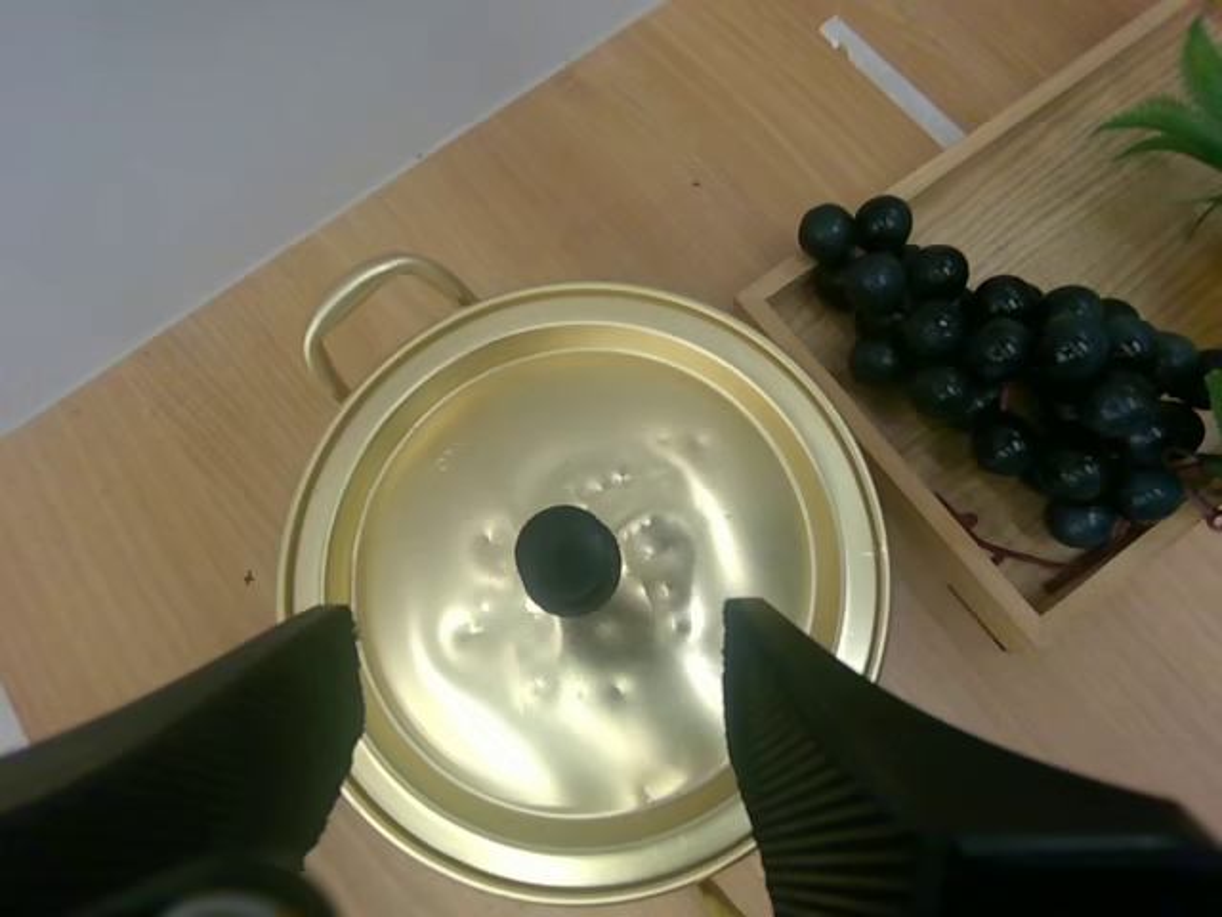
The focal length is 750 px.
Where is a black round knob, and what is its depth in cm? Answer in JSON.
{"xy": [566, 553], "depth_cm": 18.5}
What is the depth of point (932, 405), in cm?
25.0
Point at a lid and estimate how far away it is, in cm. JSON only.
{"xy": [520, 755], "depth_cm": 20.2}
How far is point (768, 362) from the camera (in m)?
0.22
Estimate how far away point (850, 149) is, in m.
0.32
